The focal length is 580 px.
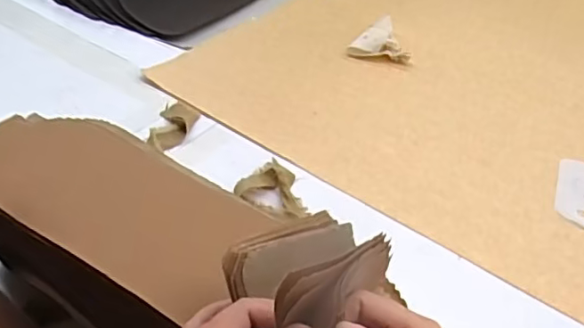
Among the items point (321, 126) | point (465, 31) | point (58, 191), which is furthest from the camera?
point (465, 31)

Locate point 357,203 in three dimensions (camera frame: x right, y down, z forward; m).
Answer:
(0.073, 0.044, 0.645)

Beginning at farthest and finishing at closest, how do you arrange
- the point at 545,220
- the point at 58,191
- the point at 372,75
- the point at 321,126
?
the point at 372,75
the point at 321,126
the point at 545,220
the point at 58,191

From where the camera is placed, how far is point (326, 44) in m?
0.887

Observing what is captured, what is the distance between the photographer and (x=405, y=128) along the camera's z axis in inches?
29.31

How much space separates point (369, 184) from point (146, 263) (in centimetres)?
29.0

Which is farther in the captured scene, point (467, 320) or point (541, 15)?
point (541, 15)

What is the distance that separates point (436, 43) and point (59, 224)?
2.064 ft

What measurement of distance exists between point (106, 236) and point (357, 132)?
1.198 ft

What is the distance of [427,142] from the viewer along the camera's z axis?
726mm

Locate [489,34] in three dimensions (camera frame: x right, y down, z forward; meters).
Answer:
(0.314, -0.206, 0.910)

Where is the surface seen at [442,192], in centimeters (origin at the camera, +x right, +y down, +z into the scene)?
(17.4, 3.3, 65.7)

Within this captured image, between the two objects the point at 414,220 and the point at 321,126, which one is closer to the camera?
the point at 414,220

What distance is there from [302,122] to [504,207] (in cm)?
27.3

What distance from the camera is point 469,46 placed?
0.887 m

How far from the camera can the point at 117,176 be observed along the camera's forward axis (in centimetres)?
50.1

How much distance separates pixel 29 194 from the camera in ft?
1.578

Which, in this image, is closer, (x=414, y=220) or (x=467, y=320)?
(x=467, y=320)

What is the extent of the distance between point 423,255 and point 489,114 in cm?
26.7

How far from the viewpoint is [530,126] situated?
2.414ft

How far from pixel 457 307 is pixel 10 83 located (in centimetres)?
67.0

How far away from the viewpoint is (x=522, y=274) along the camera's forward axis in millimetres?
571

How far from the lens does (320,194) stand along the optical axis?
654 mm
